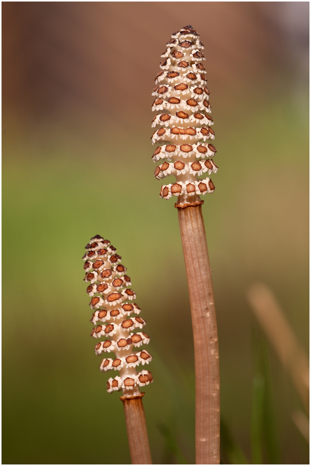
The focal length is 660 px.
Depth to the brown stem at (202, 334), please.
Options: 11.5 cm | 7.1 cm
11.5 cm
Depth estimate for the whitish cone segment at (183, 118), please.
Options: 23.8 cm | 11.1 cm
11.1 cm
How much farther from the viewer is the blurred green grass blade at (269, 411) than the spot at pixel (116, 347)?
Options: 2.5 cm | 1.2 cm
2.5 cm
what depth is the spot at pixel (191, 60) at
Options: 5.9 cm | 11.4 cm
11.4 cm
